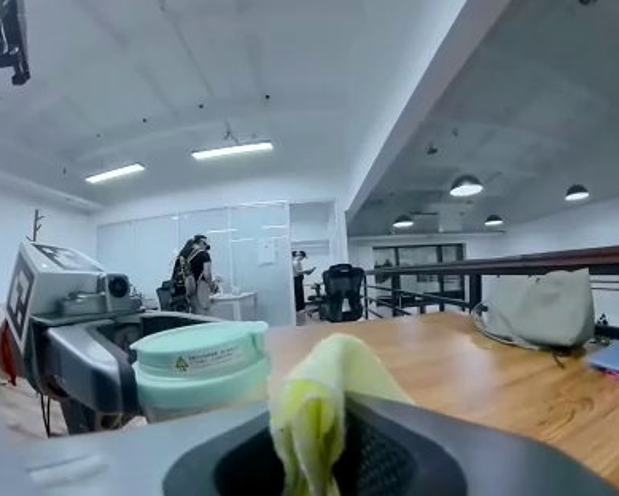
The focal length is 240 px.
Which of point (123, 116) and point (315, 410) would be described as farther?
point (123, 116)

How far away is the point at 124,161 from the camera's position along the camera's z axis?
4.347 meters

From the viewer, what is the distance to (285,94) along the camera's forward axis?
330.8 cm

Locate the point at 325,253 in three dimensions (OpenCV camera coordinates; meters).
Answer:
(0.291, 0.101, 4.416)

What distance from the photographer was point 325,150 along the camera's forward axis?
444.1cm

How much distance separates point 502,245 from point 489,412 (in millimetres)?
6750

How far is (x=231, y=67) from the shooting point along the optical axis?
2.753 meters

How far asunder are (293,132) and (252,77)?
1342mm

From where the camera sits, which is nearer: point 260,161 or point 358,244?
point 260,161

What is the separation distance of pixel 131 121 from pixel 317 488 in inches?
195.77

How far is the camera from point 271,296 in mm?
4161

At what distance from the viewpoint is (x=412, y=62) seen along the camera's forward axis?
136.2cm

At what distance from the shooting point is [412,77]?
1388 mm

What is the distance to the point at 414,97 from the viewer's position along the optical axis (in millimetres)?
1455

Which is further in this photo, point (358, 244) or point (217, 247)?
point (358, 244)

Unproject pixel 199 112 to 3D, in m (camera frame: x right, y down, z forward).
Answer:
(-1.750, -2.196, 3.481)

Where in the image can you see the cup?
[198, 364]

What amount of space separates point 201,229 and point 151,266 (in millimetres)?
1283
